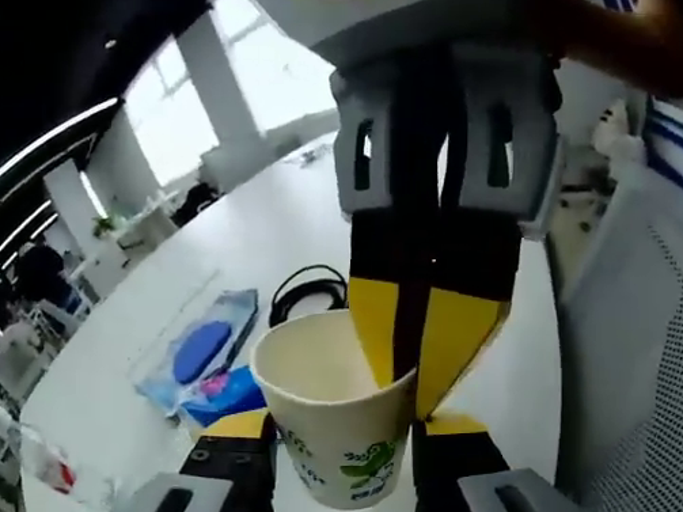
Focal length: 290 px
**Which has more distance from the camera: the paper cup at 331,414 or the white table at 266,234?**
The white table.

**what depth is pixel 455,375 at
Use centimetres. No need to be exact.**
Approx. 7 centimetres.

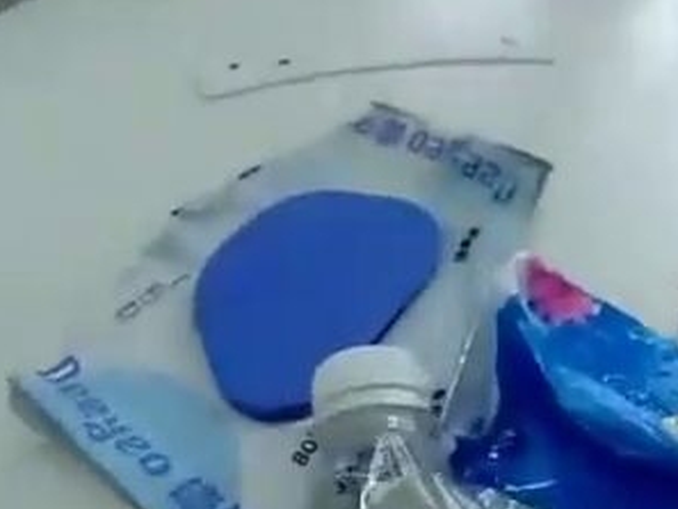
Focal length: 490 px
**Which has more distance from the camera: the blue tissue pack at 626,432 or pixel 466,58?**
Pixel 466,58.

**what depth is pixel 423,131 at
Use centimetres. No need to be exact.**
Approx. 23 centimetres.

